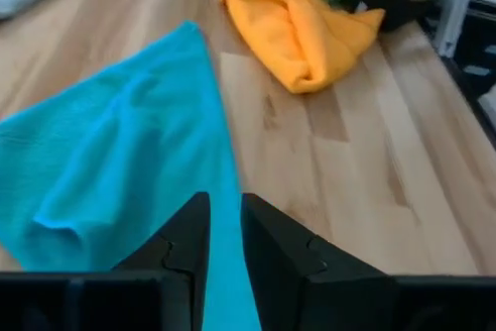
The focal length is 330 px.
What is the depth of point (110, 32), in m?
0.342
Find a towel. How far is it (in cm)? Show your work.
Location: (306, 38)
Edge pixels: (228, 10), (357, 58)
Size in pixels = sqrt((357 - 228)^2 + (58 - 10)^2) = 138 px
Real size ≈ 16.5 cm
Distance from the camera = focal length * real size / size in pixels = 330 * 16.5 / 138 = 39.5 cm
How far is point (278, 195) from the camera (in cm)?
26.4
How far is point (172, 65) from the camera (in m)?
0.321
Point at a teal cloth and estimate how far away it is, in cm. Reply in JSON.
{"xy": [88, 169], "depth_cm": 24.2}
